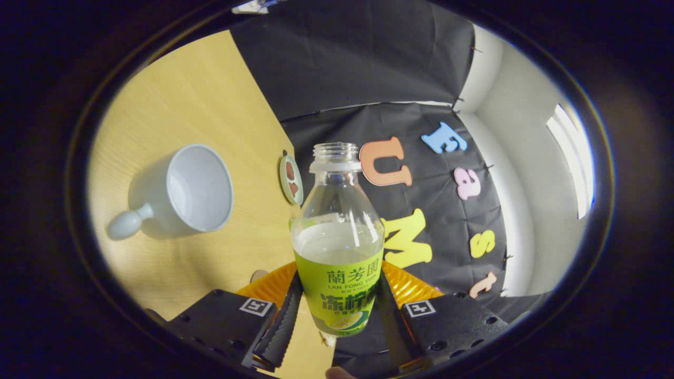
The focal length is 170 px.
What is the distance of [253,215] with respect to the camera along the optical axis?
38.4 centimetres

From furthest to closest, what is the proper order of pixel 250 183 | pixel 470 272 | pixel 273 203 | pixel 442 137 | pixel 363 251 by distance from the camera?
pixel 442 137
pixel 470 272
pixel 273 203
pixel 250 183
pixel 363 251

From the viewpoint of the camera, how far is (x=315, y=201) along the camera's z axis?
106 millimetres

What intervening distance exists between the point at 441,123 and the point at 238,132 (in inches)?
50.28

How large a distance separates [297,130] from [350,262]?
0.98m

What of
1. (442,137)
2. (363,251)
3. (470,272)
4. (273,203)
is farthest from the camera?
(442,137)

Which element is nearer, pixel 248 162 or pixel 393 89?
pixel 248 162

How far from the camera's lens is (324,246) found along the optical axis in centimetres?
9.5

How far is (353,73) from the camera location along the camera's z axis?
2.323ft

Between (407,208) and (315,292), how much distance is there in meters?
0.82

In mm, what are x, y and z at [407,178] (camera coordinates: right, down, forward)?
(362, -90, 880)

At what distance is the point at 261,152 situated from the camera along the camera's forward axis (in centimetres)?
50.1

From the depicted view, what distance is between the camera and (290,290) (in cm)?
9.3

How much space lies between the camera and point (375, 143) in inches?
36.09

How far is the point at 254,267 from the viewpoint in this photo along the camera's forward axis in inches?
11.67

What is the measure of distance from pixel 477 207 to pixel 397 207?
2.012 ft

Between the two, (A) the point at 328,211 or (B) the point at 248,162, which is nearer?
(A) the point at 328,211

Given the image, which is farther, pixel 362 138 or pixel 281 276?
pixel 362 138

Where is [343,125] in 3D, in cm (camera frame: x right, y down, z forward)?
(1.1, -45.5, 92.0)

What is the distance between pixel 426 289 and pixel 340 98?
3.501ft

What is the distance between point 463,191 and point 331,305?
43.41 inches

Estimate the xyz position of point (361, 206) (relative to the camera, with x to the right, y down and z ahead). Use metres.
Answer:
(0.012, 0.009, 0.106)

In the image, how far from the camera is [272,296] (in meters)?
0.08
